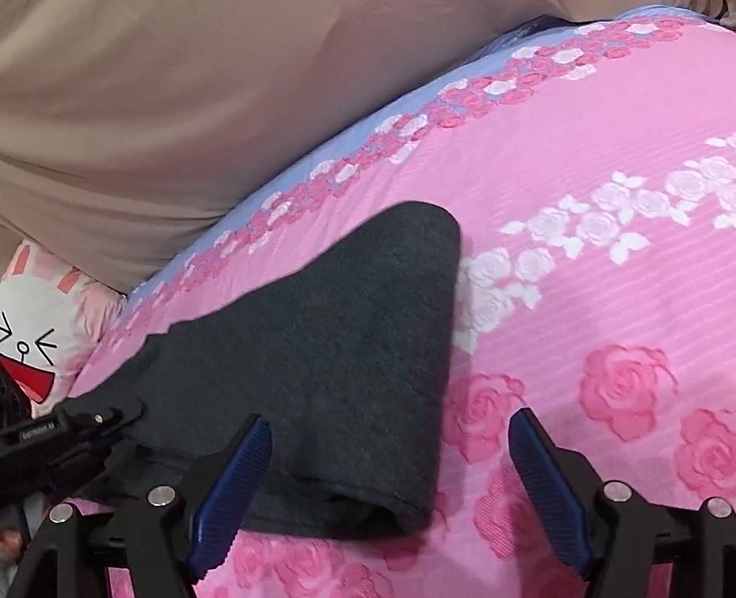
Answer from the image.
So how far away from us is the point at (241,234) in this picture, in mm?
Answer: 513 millimeters
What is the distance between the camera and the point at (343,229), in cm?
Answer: 32.5 centimeters
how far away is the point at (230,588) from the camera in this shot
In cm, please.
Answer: 14.5 centimeters
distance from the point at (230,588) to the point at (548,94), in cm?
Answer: 42.7 centimeters
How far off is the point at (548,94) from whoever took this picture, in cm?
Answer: 28.8 centimeters
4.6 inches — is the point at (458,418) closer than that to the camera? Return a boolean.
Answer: False
